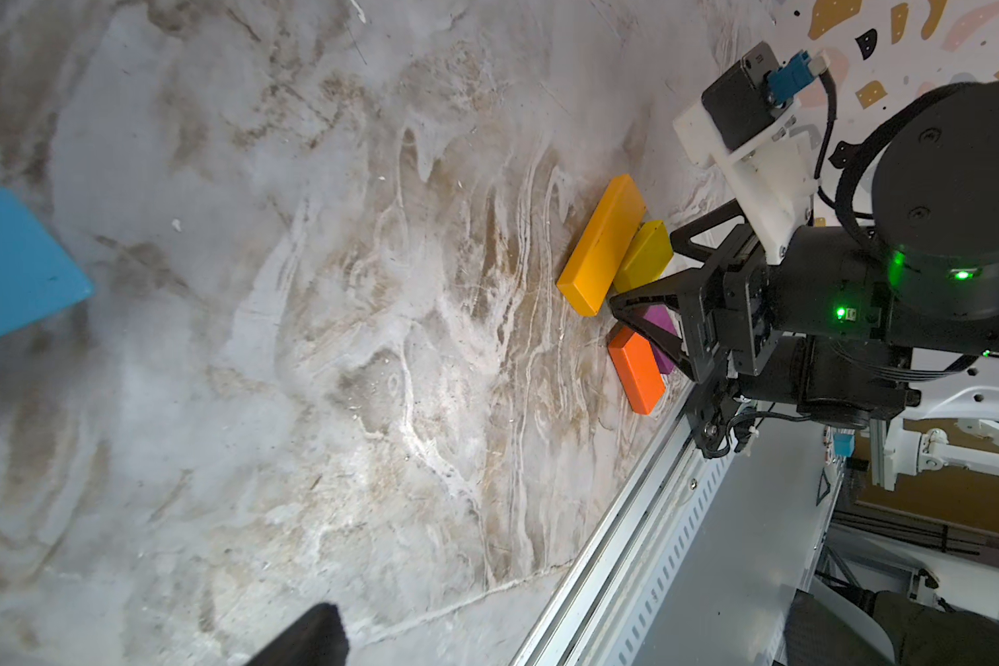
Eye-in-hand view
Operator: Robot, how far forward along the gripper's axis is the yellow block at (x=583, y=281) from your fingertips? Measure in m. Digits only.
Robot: 0.204
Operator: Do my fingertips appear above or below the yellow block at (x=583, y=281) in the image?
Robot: below
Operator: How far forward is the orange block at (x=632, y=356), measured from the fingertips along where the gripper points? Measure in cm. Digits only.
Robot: 22.2
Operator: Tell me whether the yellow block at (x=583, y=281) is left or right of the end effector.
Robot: right
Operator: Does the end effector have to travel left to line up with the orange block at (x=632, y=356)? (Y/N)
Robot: N
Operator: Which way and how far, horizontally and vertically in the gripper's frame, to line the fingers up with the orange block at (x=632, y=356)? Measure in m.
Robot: right: 0.048, down: 0.047
